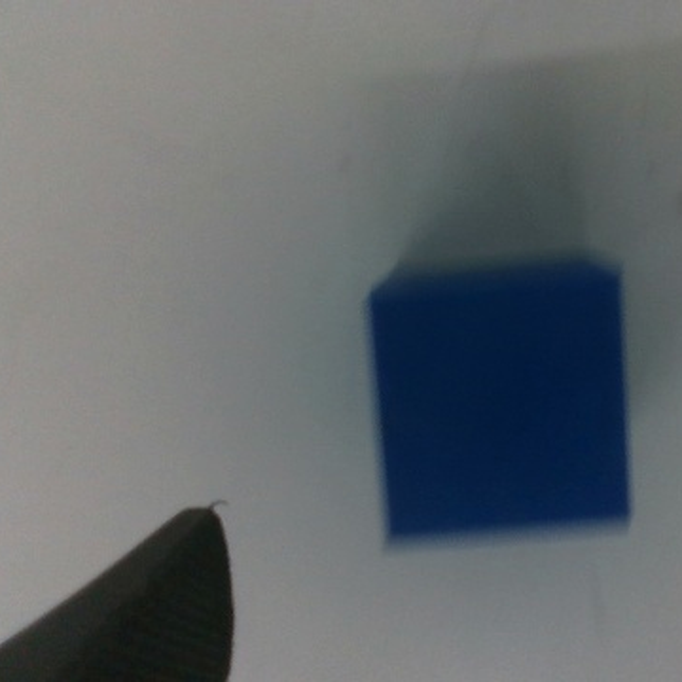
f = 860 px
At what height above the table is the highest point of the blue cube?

4.4 centimeters

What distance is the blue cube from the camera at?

17.4 centimeters

